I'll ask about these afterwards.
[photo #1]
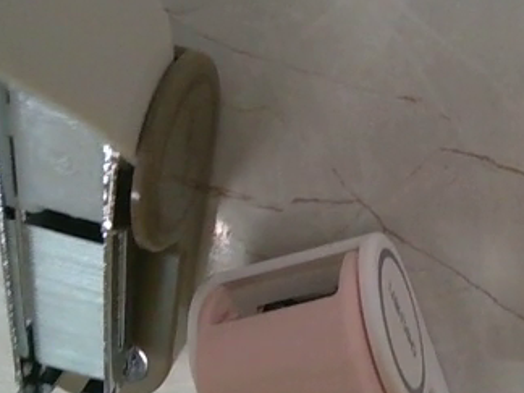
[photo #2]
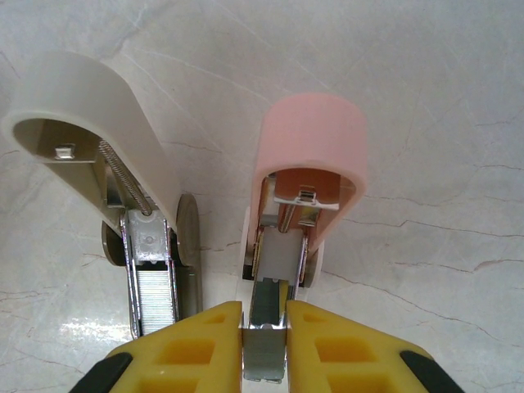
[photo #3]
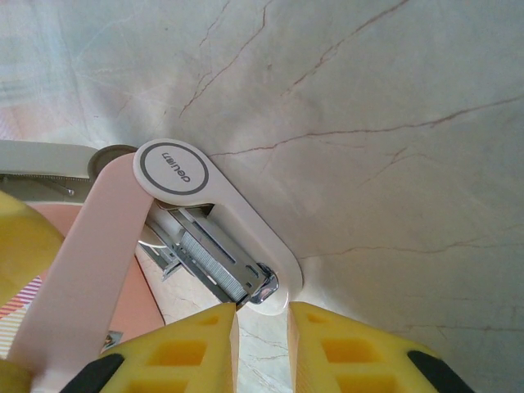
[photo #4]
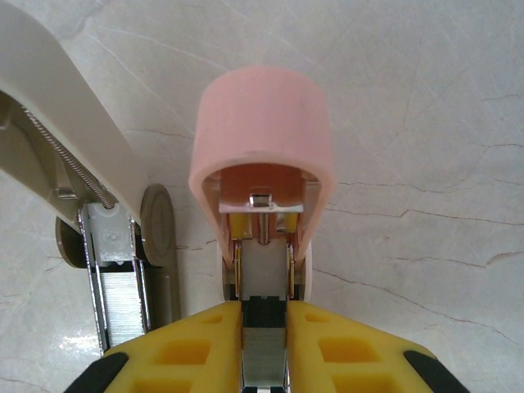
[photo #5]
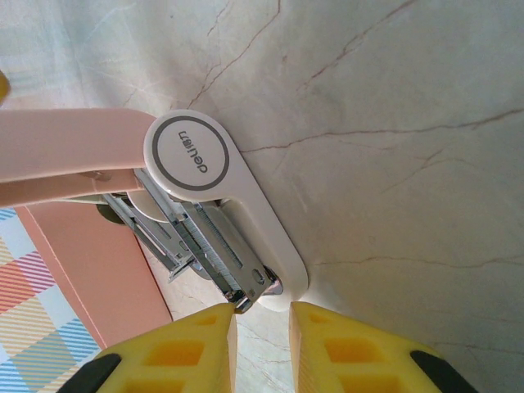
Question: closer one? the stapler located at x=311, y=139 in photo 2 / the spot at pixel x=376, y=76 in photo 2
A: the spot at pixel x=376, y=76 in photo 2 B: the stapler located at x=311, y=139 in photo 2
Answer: B

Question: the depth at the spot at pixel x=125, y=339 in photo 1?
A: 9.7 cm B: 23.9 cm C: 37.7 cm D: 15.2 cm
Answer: A

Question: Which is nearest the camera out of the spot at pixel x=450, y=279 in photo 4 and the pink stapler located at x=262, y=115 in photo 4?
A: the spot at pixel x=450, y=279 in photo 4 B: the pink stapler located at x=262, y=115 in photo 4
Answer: B

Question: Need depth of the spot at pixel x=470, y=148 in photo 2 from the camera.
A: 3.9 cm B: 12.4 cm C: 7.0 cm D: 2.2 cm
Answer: B

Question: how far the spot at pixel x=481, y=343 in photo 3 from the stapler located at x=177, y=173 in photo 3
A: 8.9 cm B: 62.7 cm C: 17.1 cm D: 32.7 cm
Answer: A

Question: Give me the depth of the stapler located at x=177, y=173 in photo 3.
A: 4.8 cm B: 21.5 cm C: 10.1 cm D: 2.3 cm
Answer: C

